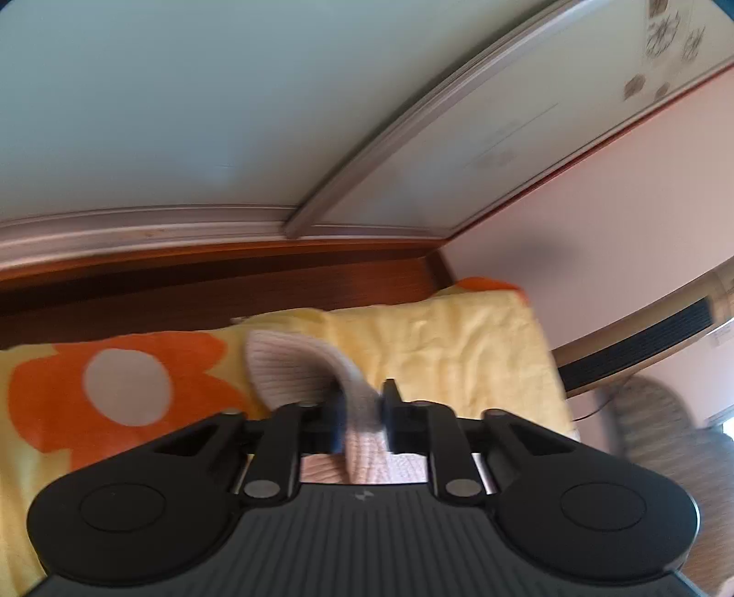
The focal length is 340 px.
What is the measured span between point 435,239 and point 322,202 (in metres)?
0.655

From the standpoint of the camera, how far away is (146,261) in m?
0.484

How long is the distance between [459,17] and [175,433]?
0.518m

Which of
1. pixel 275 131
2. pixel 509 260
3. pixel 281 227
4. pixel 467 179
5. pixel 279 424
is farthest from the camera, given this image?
pixel 509 260

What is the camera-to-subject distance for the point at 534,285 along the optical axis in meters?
1.103

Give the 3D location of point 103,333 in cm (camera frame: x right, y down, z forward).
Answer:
(-46.8, 4.9, 48.8)

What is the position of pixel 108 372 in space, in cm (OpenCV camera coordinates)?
(-9.1, 2.4, 9.6)

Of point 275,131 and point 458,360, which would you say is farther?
point 275,131

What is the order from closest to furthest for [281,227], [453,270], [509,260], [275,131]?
1. [275,131]
2. [281,227]
3. [509,260]
4. [453,270]

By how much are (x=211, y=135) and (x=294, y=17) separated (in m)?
0.200

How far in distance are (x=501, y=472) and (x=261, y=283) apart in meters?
0.766

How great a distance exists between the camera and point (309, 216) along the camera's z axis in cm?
66.7

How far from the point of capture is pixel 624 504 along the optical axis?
0.044 m

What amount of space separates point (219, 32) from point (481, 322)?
1.328ft

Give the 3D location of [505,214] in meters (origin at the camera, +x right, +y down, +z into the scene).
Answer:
(0.508, -0.331, 1.136)

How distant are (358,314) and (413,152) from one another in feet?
1.668

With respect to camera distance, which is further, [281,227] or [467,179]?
[467,179]

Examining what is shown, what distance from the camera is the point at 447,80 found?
0.434 m

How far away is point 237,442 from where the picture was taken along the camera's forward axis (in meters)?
0.082

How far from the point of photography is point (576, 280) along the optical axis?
1004 millimetres

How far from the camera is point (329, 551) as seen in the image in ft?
0.146

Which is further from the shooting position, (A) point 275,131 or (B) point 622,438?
(B) point 622,438

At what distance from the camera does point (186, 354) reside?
0.401 ft
